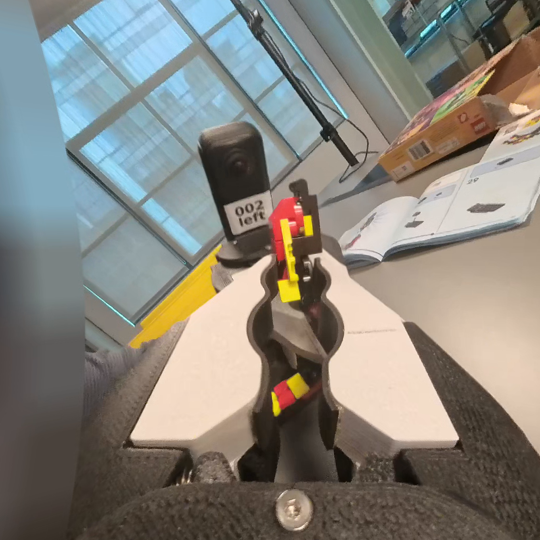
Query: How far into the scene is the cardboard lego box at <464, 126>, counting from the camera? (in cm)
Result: 35.5 centimetres
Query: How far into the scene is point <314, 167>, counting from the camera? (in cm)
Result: 332.0 centimetres
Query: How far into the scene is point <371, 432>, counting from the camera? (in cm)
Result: 6.2 centimetres
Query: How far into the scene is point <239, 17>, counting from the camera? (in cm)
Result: 320.2 centimetres
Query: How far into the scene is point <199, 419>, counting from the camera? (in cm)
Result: 6.8 centimetres
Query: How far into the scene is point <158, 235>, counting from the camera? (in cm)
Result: 298.1 centimetres
